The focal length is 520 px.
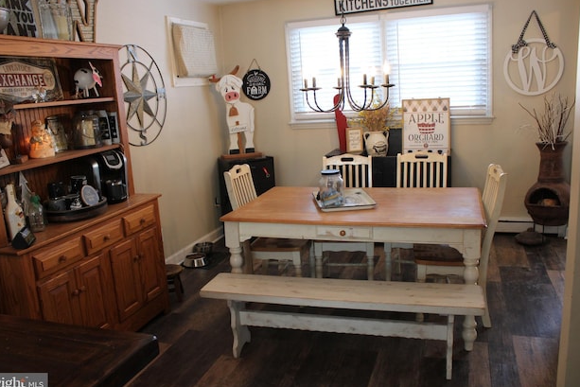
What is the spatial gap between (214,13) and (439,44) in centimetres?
228

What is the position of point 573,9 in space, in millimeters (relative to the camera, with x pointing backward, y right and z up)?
(-4377, 2400, 1552)

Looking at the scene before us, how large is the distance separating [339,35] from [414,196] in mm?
1152

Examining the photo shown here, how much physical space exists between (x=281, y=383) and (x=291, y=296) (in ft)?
1.49

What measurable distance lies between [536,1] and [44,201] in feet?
13.8

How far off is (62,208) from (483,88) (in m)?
3.76

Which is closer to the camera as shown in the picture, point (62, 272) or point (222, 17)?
point (62, 272)

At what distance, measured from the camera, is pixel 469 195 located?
11.1ft

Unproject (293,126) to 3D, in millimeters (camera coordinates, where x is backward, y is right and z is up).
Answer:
(-5410, 39, 706)

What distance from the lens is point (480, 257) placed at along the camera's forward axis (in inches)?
118

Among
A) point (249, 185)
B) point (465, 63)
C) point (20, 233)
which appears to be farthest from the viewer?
point (465, 63)

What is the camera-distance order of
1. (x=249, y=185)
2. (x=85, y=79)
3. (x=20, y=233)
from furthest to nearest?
(x=249, y=185), (x=85, y=79), (x=20, y=233)

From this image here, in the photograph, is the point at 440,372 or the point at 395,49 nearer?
the point at 440,372

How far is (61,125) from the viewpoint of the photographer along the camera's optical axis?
3227 mm

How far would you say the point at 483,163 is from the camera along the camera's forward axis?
4882 millimetres

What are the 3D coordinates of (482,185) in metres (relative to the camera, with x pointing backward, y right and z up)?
(-4.92, 1.83, 0.07)

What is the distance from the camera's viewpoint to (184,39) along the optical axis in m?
4.67

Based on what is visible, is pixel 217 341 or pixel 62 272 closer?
pixel 62 272

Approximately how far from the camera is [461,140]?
4.90 m

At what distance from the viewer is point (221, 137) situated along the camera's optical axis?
5.46m

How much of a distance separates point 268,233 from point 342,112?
2404 mm

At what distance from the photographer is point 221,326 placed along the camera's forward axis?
3390 mm

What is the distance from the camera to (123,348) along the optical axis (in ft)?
4.54
